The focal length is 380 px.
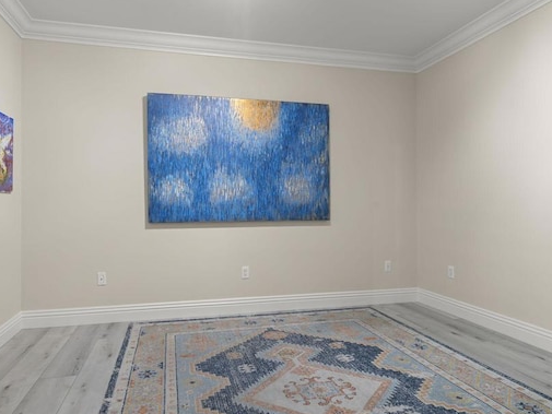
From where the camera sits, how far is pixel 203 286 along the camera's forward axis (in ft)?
12.1

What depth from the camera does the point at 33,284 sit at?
327cm

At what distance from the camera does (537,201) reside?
3016 mm

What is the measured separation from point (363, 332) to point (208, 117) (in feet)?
7.78

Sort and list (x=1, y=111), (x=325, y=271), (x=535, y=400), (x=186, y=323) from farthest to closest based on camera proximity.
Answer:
(x=325, y=271), (x=186, y=323), (x=1, y=111), (x=535, y=400)

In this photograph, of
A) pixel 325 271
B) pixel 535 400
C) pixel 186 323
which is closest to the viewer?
pixel 535 400

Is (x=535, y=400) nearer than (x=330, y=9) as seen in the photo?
Yes

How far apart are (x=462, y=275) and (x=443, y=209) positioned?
2.23 feet

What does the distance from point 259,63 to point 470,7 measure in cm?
188

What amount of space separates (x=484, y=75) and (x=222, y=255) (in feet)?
9.42

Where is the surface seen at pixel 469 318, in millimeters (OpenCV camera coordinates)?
(1769, 1022, 3643)

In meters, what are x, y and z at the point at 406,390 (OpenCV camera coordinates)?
(0.75, 1.06, 2.28)

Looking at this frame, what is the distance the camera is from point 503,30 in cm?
325

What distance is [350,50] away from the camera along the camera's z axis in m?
4.02

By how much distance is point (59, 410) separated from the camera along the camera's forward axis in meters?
1.99

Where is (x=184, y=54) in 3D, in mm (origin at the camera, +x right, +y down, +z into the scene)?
(-885, -1469, 3628)

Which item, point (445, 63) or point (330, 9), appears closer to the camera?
point (330, 9)

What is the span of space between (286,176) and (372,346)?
176 centimetres

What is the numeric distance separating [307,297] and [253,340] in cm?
108

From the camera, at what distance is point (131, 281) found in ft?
11.5

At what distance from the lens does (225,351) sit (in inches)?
111

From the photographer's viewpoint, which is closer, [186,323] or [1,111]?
[1,111]

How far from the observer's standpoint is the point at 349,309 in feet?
13.1
